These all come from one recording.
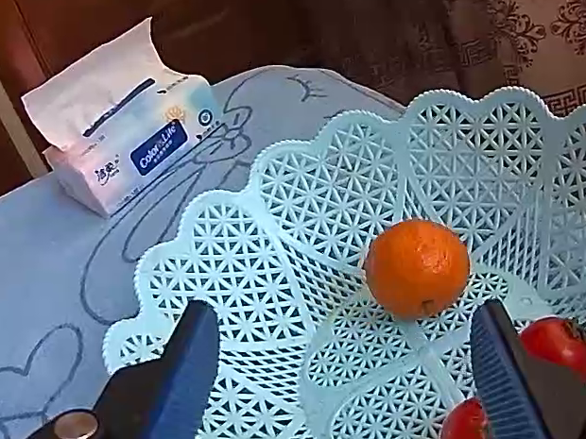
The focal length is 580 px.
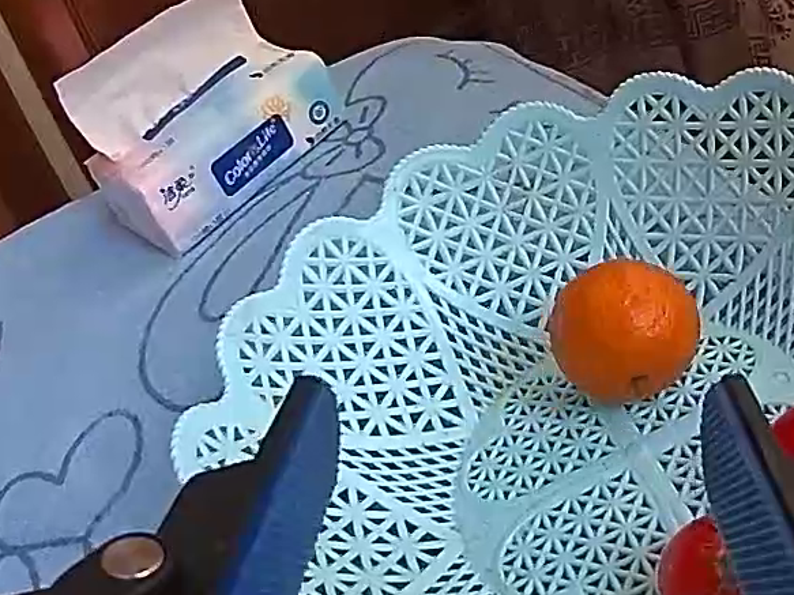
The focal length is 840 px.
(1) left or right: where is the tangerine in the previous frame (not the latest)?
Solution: right
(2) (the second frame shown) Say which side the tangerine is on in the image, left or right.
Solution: right
